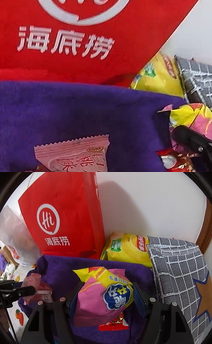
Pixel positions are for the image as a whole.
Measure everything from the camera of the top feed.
Taking 30 cm as the threshold, is the small red packet at column 179, row 169 beyond it from the camera?
Answer: No
Can you tell how far the purple cloth at column 61, row 115 is from the camera? Give it in centimeters. Tell me briefly.
Answer: The purple cloth at column 61, row 115 sits about 21.4 cm away.
What's the camera depth reading for the spot at column 25, row 84? Give it in centimeters. Tell me briefly.
Answer: Its depth is about 18.7 cm.
Can you tell how far the spot at column 102, row 164 is from the camera? Give it in centimeters. Tell me briefly.
Answer: It's 11.0 cm away.
Say how far the purple cloth at column 61, row 115 is from the small red packet at column 179, row 169. Give it in centimeters. Tell me briefly.
Answer: About 17.4 cm apart.
